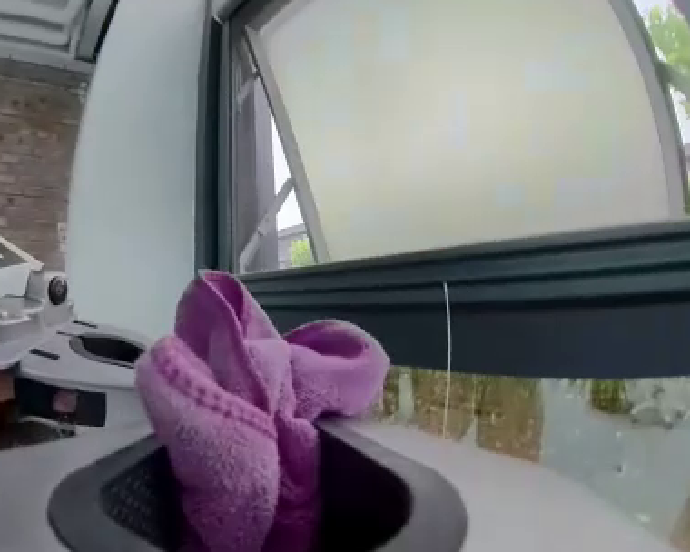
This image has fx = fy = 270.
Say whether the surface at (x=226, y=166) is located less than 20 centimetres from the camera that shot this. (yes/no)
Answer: No.
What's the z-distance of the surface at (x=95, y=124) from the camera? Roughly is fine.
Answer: 32 centimetres.
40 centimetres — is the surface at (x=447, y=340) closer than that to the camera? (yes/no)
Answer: Yes.
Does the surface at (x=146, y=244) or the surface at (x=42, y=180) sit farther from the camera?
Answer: It would be the surface at (x=42, y=180).
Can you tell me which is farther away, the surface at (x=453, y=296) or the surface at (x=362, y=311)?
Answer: The farther one is the surface at (x=362, y=311).
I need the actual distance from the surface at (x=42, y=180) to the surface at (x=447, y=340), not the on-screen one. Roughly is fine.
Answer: Estimated: 182 centimetres.
